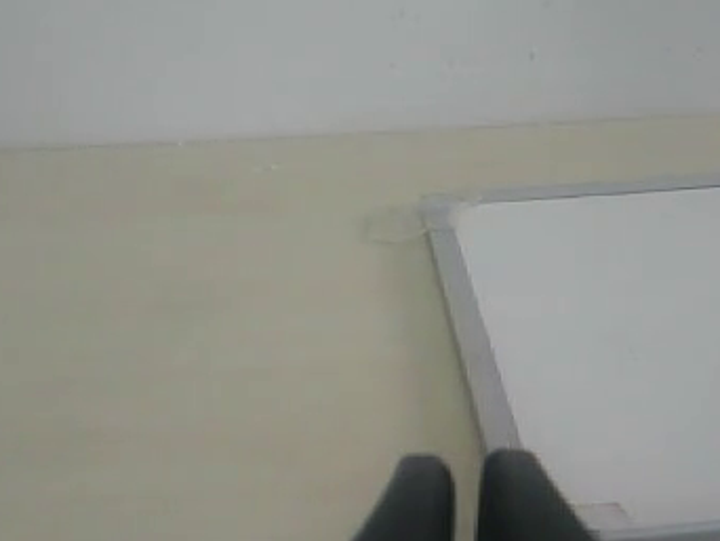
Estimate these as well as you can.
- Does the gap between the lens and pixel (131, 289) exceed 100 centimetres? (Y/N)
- N
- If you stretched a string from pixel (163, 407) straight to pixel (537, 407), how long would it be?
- approximately 15.8 centimetres
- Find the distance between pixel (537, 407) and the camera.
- approximately 42.3 centimetres
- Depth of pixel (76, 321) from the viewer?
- approximately 51.1 centimetres
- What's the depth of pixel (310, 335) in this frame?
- approximately 48.7 centimetres
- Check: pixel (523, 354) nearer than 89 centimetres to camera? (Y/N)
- Y
